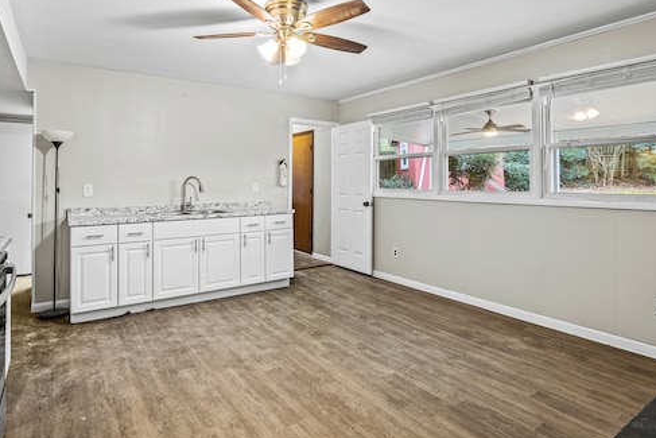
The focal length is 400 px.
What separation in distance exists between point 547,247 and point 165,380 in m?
3.13

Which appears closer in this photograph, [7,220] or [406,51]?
[406,51]

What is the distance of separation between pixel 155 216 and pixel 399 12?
8.97 ft

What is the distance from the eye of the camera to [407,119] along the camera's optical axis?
15.1ft

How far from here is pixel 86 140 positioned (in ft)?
12.2

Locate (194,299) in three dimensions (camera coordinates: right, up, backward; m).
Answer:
(-1.35, -0.81, -3.94)

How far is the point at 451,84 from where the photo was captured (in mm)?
4169

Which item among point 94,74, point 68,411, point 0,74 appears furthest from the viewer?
point 94,74

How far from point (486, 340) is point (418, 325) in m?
0.53

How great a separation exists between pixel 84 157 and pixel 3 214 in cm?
198

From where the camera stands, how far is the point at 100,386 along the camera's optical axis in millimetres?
2312

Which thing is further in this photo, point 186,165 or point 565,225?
point 186,165

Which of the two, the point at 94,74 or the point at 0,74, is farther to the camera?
the point at 94,74

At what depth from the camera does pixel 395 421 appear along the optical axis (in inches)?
82.7

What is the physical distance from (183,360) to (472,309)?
8.73 feet

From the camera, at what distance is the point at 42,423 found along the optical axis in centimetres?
192

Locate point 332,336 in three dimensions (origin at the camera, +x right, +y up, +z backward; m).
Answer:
(0.02, -0.92, -3.18)

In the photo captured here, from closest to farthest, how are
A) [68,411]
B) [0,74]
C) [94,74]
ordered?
[68,411]
[0,74]
[94,74]

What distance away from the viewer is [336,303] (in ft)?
13.1

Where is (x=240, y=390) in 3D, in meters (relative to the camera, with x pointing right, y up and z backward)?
(-0.52, -1.00, -2.33)

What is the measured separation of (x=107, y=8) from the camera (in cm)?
253

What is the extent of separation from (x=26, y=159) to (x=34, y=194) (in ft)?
5.76

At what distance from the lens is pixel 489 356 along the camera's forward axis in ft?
9.53
